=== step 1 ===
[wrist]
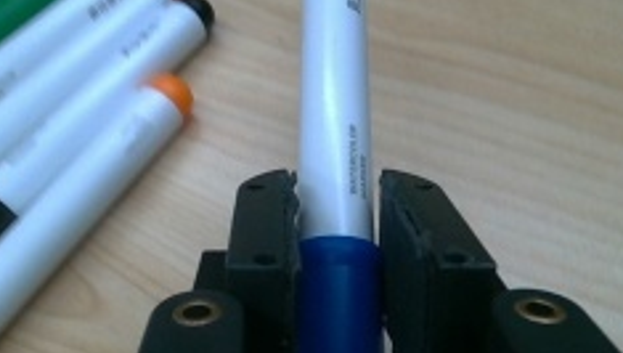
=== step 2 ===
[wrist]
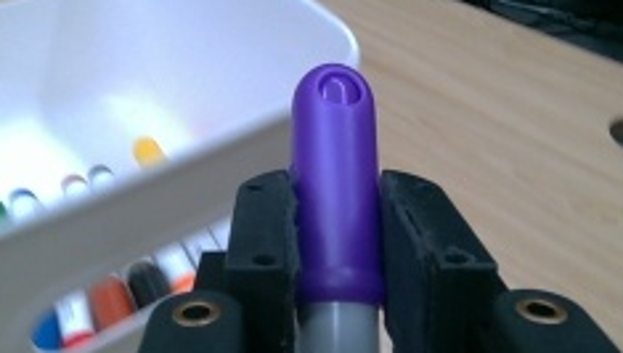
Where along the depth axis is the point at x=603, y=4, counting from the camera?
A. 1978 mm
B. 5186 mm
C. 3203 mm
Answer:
A
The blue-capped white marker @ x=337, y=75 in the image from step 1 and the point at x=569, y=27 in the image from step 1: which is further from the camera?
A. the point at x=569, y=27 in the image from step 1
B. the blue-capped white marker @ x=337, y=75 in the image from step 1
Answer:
A
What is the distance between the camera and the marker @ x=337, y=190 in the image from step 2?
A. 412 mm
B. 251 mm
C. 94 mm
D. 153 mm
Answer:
C
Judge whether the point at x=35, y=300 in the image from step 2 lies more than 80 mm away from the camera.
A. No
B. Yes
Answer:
B
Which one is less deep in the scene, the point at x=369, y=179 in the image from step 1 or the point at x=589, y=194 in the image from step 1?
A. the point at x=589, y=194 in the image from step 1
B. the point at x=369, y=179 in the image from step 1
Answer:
B
